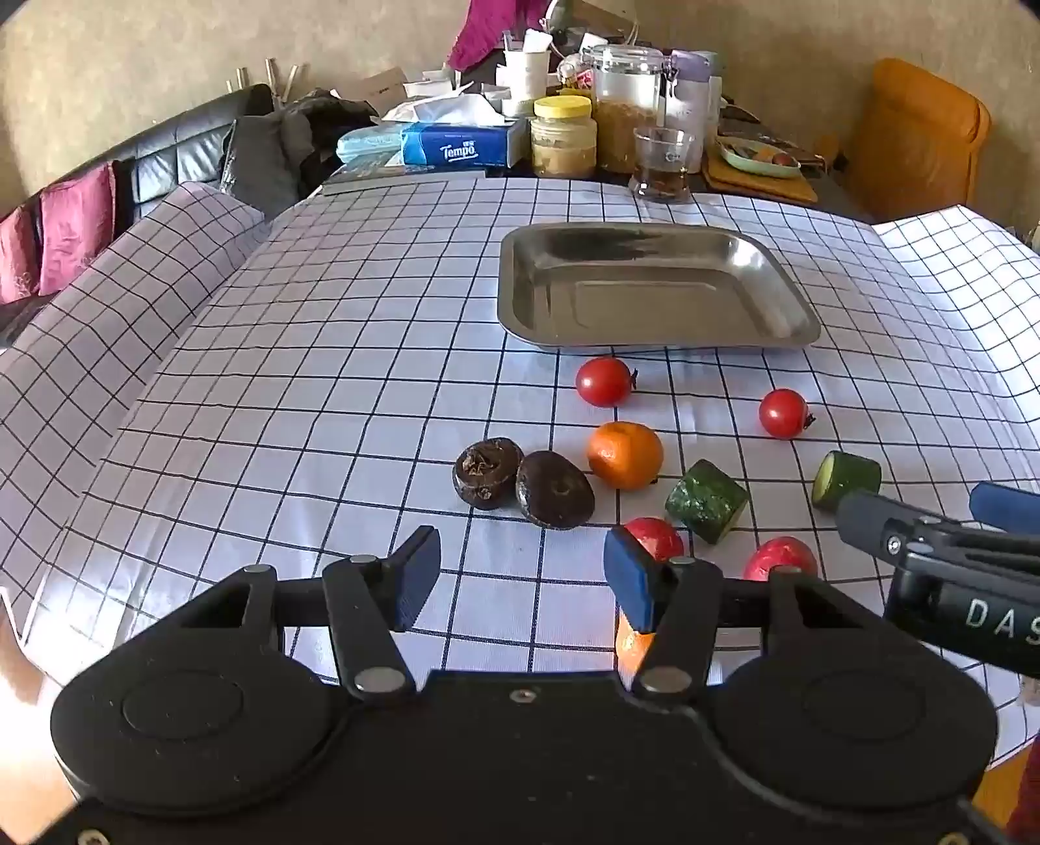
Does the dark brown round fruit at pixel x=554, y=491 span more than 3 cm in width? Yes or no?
yes
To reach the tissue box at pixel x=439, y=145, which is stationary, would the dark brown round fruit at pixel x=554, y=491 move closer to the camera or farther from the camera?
farther
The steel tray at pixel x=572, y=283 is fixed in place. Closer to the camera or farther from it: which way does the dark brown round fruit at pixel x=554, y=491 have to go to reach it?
farther
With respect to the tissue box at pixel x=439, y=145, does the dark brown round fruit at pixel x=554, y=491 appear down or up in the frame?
down
